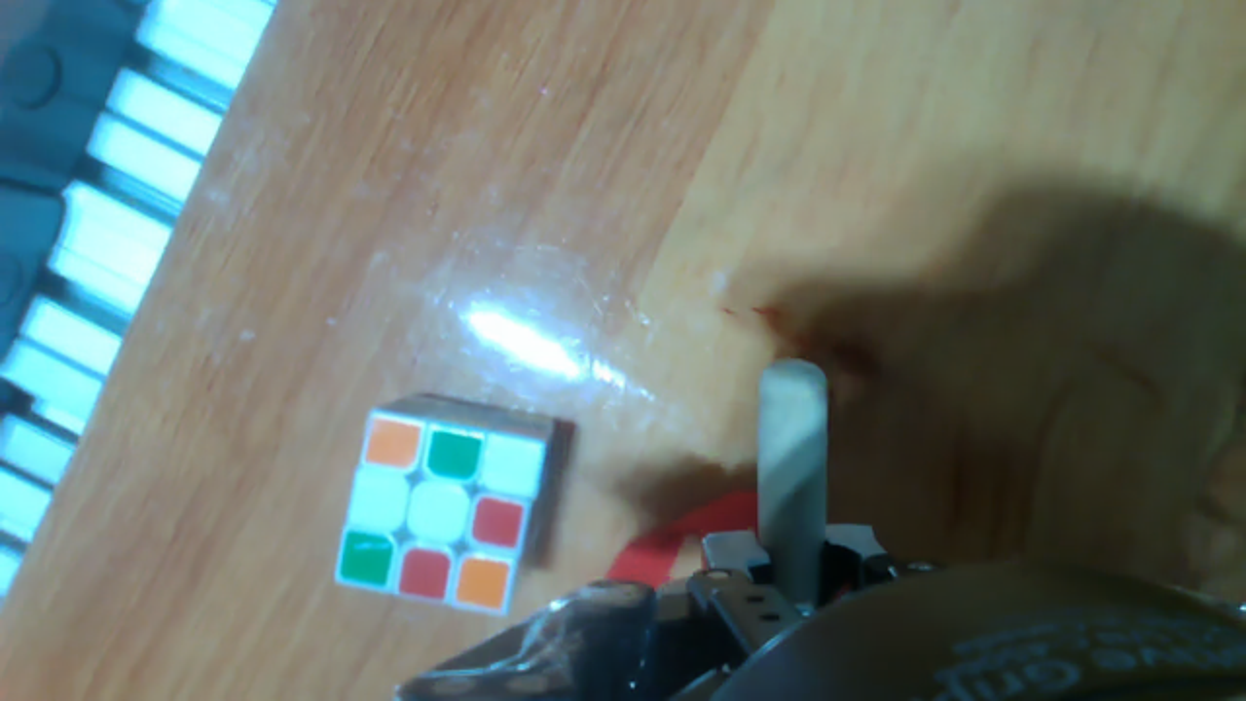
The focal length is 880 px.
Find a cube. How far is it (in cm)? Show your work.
Position in the image: (456, 454)
Edges: (352, 482), (530, 518)
Size in pixels = √((530 - 352)² + (518 - 482)²) = 182 px
Actual size ≈ 5.5 cm
Distance = focal length × actual size / size in pixels = 880 × 5.5 / 182 = 26.6 cm
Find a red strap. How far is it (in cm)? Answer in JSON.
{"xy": [643, 565], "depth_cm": 31.8}
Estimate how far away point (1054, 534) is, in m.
0.326
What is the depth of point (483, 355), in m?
0.327
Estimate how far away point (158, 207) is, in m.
0.328
